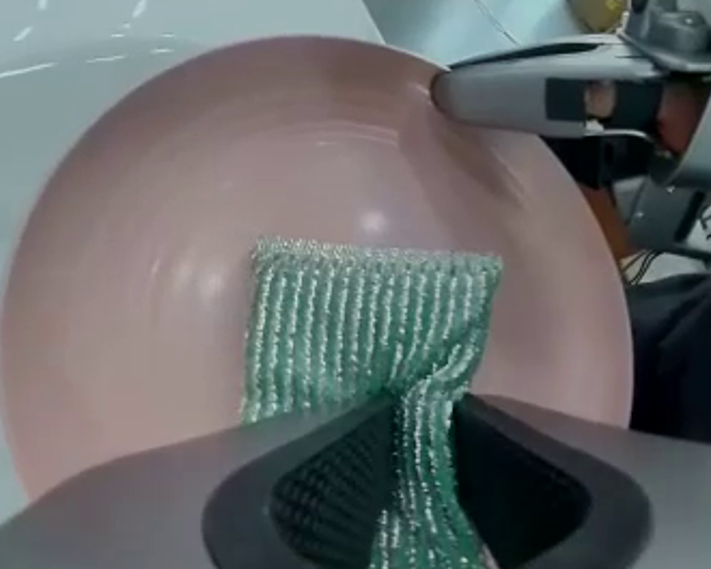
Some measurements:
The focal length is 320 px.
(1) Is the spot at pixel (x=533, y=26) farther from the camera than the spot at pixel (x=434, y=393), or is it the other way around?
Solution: The spot at pixel (x=533, y=26) is further.
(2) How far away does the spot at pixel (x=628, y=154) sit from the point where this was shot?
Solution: The camera is 11.3 centimetres from the spot at pixel (x=628, y=154).
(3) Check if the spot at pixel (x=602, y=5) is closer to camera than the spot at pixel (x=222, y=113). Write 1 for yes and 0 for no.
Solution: 0
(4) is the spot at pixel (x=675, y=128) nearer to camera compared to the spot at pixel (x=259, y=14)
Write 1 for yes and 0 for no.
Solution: 1
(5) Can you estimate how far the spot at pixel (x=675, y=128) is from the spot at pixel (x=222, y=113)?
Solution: approx 19.7 centimetres
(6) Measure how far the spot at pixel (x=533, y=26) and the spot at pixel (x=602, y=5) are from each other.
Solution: I'd say 110.0 centimetres.
